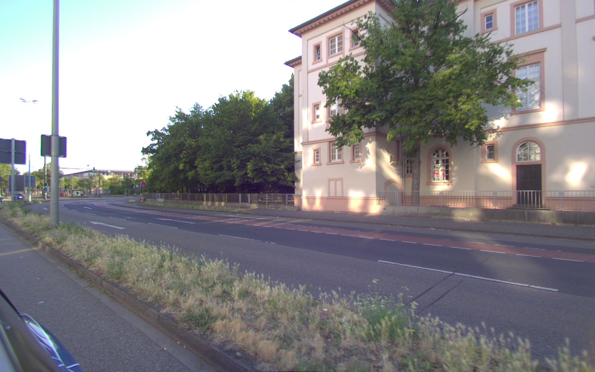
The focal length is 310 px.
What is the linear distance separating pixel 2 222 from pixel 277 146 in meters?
18.3

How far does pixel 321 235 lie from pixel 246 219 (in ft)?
27.1

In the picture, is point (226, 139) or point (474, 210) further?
point (226, 139)

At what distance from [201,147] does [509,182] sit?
27.1 metres

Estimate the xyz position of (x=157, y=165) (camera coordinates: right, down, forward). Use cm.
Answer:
(-1437, -200, 3291)

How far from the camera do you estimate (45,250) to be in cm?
757

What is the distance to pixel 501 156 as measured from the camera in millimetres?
17486

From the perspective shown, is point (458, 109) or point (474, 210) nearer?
point (458, 109)

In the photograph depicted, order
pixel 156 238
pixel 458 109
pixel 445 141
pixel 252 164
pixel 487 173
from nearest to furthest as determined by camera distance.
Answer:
pixel 156 238
pixel 458 109
pixel 487 173
pixel 445 141
pixel 252 164

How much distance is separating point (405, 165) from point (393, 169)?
4.85 feet

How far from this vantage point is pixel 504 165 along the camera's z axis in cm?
1737

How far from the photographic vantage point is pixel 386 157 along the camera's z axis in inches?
758

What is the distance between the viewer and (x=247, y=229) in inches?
498

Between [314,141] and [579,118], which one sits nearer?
[579,118]

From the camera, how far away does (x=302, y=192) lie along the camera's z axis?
27233 millimetres

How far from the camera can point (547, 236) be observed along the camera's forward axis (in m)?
10.4

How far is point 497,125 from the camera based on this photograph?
57.9 feet

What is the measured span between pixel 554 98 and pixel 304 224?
1444 centimetres

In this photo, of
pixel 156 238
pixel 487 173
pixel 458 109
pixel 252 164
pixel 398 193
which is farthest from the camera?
pixel 252 164

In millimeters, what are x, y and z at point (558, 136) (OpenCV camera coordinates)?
(13573, -2405, 15803)

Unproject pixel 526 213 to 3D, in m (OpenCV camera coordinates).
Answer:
(10.07, 1.21, 13.33)

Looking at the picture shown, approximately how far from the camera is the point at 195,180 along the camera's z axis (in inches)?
1277

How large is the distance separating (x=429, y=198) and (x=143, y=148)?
3362 cm
